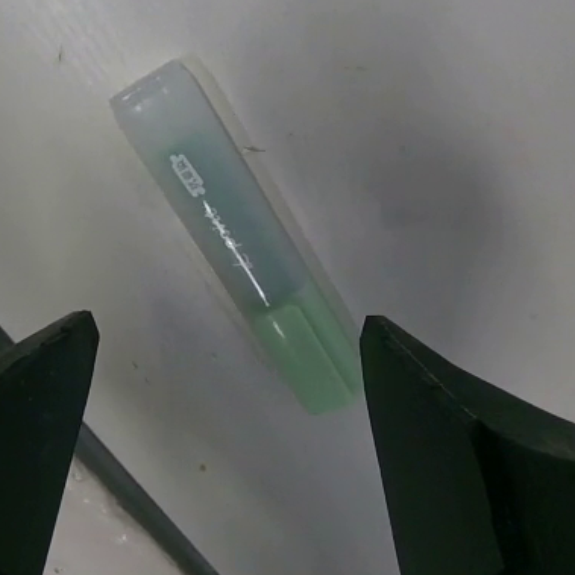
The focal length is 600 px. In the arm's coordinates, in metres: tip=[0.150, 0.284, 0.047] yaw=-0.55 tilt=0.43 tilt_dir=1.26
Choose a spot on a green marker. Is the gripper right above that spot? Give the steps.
Green marker: at (166, 114)
Going straight down, the gripper lands at: (241, 268)
Offset right in the picture ≈ -0.019 m
Offset up in the picture ≈ 0.046 m
Picture right, in the arm's axes = (cos(yaw), sin(yaw)) = (cos(-0.55), sin(-0.55)) = (0.853, -0.523)
Picture up, in the arm's axes = (-sin(yaw), cos(yaw)) = (0.523, 0.853)
Move = offset right · picture right + offset up · picture up = -0.019 · (0.853, -0.523) + 0.046 · (0.523, 0.853) = (0.008, 0.049) m
Target = tip + move = (0.150, 0.284) + (0.008, 0.049) = (0.158, 0.333) m
Length of the move = √(0.008² + 0.049²) = 0.050 m
Lined up (within 0.02 m)? 0.050 ≥ 0.02, so no
